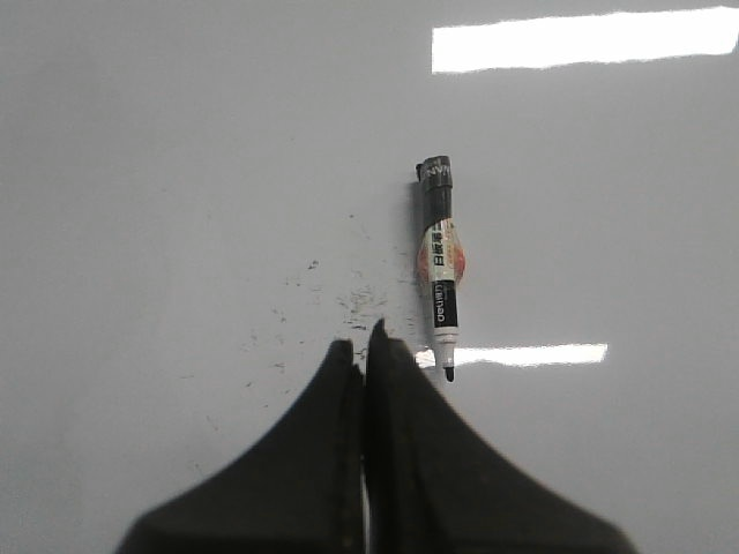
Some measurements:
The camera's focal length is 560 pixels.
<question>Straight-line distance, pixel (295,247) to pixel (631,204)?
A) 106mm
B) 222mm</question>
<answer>B) 222mm</answer>
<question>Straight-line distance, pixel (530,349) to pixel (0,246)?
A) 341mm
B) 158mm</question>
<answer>A) 341mm</answer>
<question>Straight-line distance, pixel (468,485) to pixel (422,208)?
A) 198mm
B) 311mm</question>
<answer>B) 311mm</answer>
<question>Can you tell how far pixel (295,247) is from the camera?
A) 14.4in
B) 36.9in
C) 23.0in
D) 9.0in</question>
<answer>A) 14.4in</answer>
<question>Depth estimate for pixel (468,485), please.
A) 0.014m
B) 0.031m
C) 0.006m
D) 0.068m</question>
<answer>D) 0.068m</answer>
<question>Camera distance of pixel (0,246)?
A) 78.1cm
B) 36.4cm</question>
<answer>B) 36.4cm</answer>
